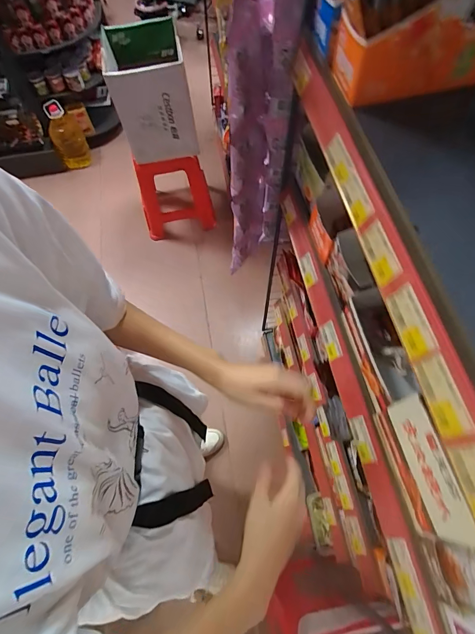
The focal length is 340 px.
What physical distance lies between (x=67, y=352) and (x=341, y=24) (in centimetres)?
43.7

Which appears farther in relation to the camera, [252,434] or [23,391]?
[252,434]

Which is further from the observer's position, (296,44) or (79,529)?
(296,44)

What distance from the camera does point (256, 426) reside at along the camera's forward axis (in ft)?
4.617

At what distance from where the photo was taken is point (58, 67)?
4.955 feet

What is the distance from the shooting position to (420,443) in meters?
0.363

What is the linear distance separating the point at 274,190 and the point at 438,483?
61.4 centimetres

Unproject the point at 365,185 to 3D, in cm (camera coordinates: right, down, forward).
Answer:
(13.5, -13.8, 35.5)

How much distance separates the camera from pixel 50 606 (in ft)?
0.844

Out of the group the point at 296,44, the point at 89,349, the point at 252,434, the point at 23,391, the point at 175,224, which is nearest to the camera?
the point at 23,391

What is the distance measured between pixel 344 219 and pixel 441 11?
0.287m

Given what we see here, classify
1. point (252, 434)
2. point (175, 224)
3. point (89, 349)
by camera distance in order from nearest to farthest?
point (89, 349) → point (252, 434) → point (175, 224)

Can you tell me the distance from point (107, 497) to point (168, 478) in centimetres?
14.1

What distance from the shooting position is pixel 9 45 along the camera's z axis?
53.76 inches

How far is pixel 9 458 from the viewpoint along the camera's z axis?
0.218 meters

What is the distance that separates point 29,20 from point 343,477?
76.72 inches

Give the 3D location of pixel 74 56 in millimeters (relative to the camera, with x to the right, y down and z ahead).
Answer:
(-731, -1169, 1518)

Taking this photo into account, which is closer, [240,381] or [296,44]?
[240,381]

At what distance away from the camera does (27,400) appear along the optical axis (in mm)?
239

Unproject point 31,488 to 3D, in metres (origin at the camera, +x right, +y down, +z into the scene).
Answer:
(-0.140, 0.117, 0.230)

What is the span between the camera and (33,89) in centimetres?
150.7

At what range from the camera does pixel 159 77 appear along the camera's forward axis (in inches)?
41.22

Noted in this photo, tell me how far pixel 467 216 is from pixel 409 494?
397 mm
